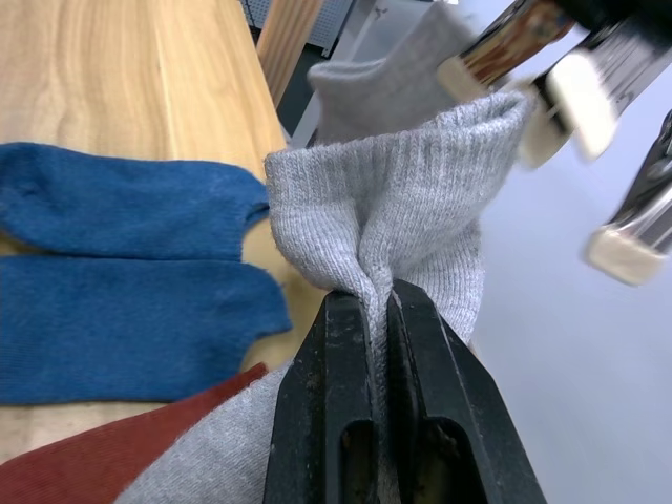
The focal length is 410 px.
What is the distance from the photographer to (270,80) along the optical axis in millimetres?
466

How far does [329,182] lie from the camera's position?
100 mm

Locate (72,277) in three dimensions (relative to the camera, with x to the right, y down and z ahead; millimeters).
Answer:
(-138, 14, 213)

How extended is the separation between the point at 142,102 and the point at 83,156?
0.087m

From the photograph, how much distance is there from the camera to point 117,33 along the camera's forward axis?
1.164ft

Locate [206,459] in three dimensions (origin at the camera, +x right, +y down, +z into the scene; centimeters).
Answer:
(-2.6, 4.1, 8.0)

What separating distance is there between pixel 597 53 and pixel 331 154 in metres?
0.070

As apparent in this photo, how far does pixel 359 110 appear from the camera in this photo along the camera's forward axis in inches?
7.25

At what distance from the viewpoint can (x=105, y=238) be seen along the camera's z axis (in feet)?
0.762

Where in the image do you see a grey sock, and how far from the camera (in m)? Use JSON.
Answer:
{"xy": [404, 210], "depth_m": 0.093}

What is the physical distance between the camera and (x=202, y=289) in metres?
0.246

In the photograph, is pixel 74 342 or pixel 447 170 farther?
pixel 74 342

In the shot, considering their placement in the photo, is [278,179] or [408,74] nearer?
[278,179]

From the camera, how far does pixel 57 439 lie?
0.586 feet

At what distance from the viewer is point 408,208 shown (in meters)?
0.093

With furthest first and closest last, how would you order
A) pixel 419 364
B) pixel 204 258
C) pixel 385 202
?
1. pixel 204 258
2. pixel 385 202
3. pixel 419 364

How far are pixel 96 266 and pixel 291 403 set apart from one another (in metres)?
0.202

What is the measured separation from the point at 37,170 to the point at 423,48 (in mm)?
219
